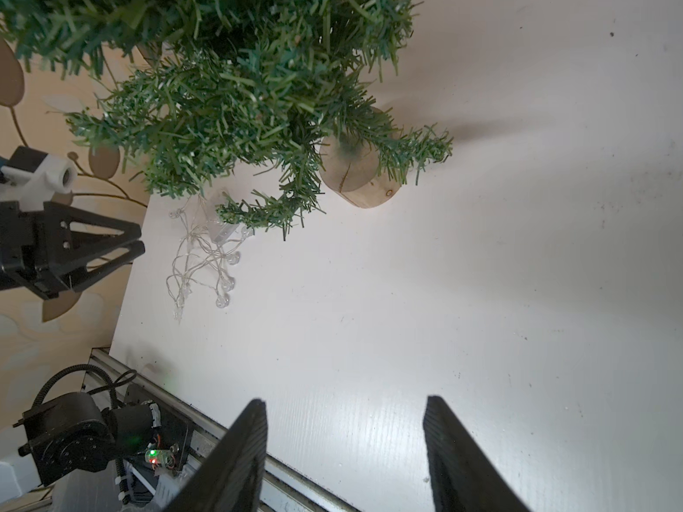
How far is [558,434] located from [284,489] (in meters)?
0.278

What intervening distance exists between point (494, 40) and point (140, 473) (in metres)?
0.727

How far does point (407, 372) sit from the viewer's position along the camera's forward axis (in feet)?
0.950

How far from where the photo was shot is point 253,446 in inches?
3.30

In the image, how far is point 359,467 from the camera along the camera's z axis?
295mm

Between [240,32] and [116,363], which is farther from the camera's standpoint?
[116,363]

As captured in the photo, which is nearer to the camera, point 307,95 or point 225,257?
point 307,95

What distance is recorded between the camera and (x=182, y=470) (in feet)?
1.380

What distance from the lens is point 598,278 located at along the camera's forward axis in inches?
9.06

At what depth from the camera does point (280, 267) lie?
405 millimetres

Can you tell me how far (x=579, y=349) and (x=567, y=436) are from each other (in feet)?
0.198

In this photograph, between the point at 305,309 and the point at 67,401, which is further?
the point at 67,401

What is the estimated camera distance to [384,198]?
33.6 cm

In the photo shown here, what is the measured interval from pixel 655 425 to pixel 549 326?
7.8cm

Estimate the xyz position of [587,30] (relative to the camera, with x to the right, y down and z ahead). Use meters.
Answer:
(0.227, -0.194, 0.268)

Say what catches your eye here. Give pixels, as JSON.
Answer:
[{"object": "string lights", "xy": [207, 261]}]

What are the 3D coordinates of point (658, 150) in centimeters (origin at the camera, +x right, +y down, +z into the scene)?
(24.4, -7.6, 22.7)

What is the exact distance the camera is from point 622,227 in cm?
22.9
